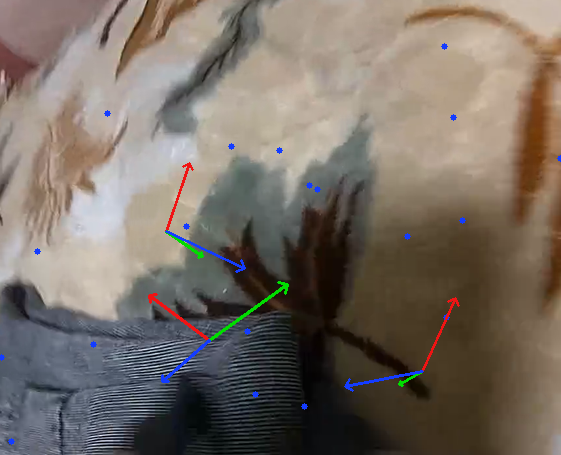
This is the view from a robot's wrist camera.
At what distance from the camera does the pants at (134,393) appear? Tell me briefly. Maybe 12.9 cm.
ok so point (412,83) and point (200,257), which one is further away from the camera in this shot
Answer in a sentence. The more distant is point (200,257).
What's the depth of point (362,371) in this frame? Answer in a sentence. Its depth is about 10.4 cm.
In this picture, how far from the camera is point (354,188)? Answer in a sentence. It's roughly 12.6 cm from the lens.
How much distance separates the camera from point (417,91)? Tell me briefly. 11.0 cm.
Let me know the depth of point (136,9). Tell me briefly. Maybe 31.6 cm.
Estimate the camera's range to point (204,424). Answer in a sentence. It's about 10.7 cm away.
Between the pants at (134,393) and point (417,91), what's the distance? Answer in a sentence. I get 13.8 cm.
